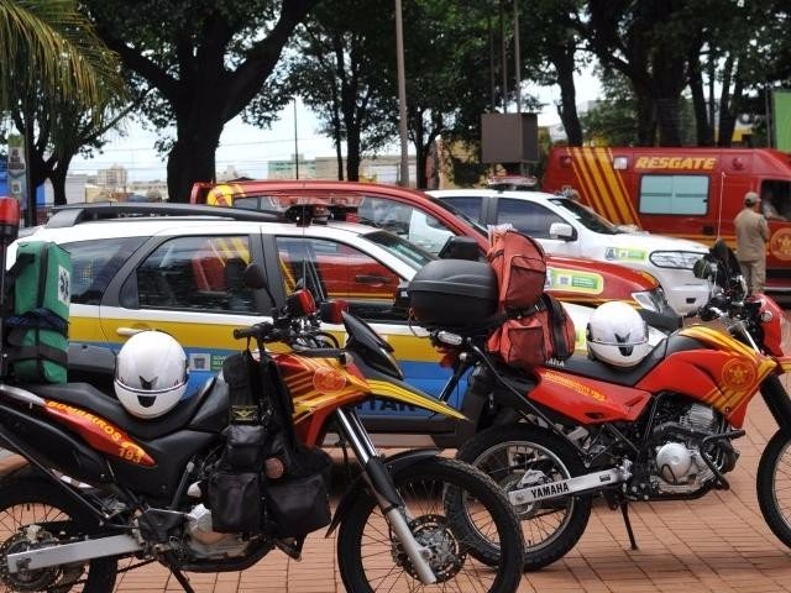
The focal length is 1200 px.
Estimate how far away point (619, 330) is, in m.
5.312
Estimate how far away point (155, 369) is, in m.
4.312
